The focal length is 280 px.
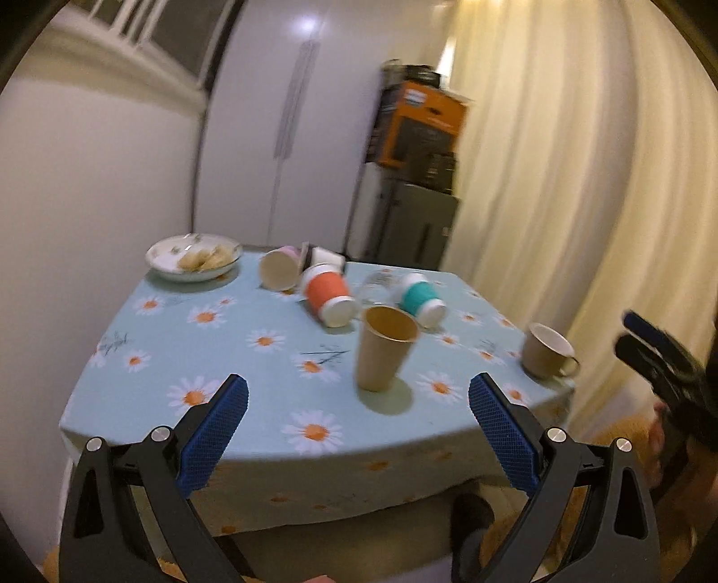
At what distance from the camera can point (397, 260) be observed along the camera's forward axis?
4.834 feet

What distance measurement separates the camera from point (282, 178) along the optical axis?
1533 mm

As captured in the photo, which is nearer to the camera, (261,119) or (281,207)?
(261,119)

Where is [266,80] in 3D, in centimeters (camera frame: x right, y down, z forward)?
(-55.4, -129.3, 117.4)

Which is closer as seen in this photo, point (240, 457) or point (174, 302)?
point (240, 457)

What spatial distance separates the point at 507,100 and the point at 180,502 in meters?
1.69

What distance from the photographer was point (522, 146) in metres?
1.00

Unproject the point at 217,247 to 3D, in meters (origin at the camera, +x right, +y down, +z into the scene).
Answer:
(-0.307, -0.113, 0.532)

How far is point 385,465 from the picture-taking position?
0.28 meters

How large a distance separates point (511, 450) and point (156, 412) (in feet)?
0.98

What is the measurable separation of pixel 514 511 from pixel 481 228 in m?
1.29

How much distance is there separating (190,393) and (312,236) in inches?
64.23

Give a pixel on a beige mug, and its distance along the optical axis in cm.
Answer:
(548, 351), 38.5 cm

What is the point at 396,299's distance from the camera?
0.52m

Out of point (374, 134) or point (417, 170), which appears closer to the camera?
point (417, 170)

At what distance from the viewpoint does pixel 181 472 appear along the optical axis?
54mm

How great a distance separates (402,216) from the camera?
4.444 feet

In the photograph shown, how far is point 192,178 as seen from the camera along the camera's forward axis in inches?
51.79
